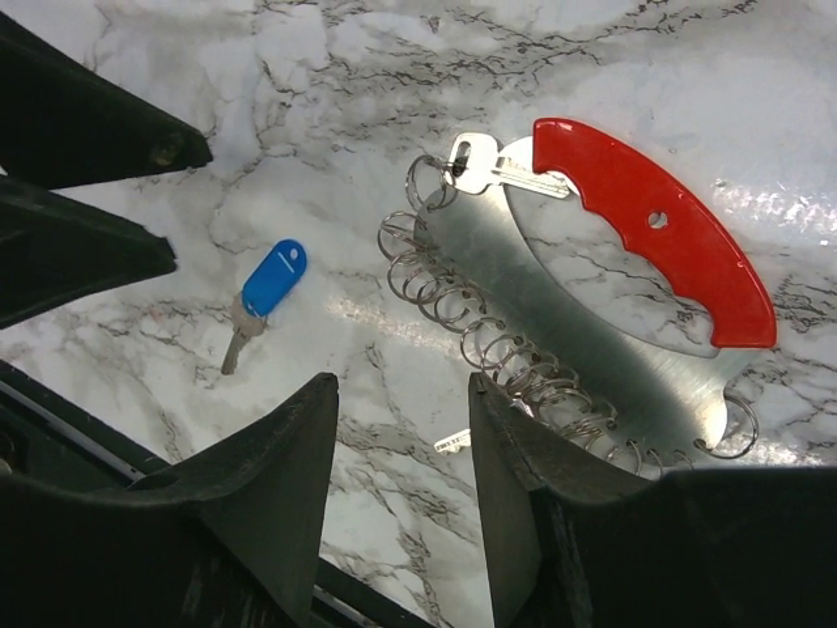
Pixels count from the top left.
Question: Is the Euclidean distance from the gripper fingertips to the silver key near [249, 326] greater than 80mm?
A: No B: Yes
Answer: B: Yes

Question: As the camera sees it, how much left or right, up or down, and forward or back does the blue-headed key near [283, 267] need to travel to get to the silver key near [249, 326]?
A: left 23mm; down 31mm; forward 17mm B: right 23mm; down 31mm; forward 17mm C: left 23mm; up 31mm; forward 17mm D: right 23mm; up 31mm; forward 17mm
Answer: A: left 23mm; down 31mm; forward 17mm

